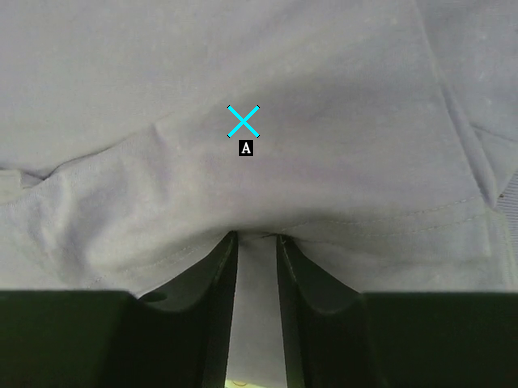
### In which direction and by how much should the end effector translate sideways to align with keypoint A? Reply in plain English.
Something like 0.6 cm to the left.

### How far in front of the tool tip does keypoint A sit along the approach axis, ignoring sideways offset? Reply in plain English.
Approx. 3.5 cm.

